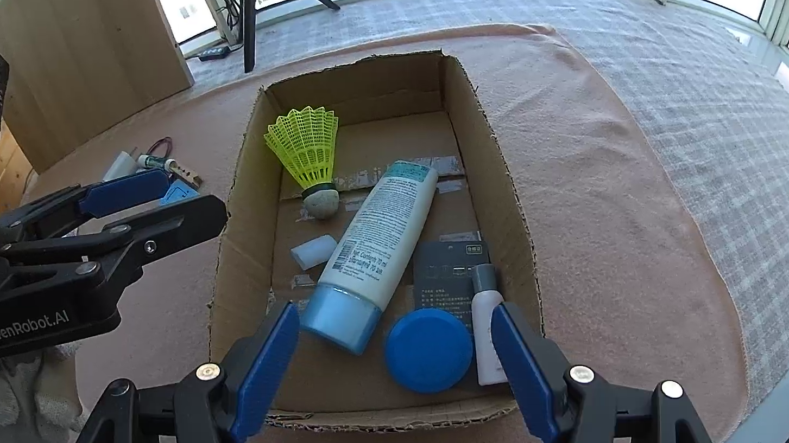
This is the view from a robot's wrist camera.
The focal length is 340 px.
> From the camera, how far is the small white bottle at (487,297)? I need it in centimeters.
18.7 centimeters.
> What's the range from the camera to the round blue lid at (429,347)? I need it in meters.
0.177 meters.
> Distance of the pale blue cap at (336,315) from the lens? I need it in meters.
0.181 meters.
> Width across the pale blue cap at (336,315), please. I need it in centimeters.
4.1 centimeters.
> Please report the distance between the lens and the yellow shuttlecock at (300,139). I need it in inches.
9.4 inches.
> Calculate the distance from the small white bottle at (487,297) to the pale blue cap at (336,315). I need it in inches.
3.4 inches.
